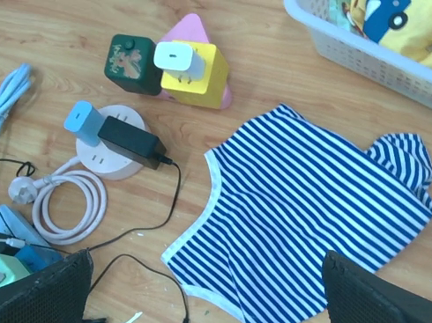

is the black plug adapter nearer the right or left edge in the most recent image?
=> left
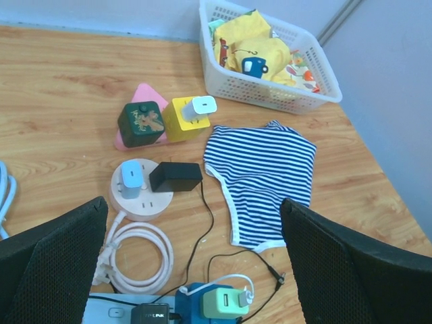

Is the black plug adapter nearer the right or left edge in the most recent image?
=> left
